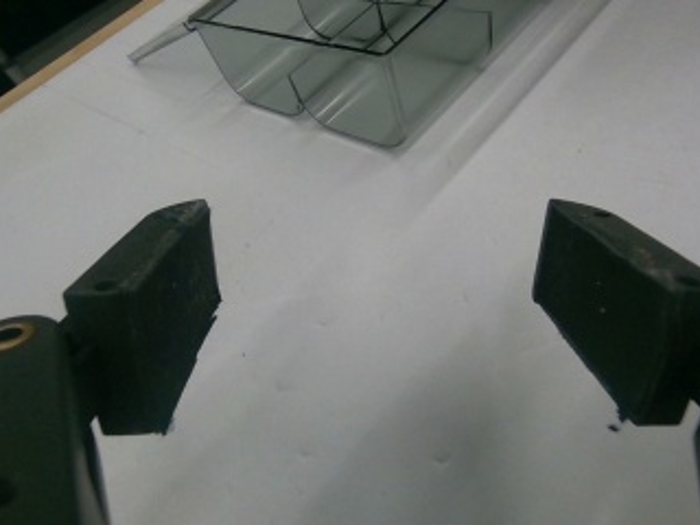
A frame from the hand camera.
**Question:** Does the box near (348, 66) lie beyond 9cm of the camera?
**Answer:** yep

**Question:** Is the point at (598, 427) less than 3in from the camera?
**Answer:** nope

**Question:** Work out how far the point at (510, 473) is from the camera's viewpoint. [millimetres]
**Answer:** Roughly 112mm.

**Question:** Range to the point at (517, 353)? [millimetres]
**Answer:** Roughly 129mm from the viewpoint.

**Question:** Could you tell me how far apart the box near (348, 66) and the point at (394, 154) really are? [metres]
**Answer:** Roughly 0.040m.

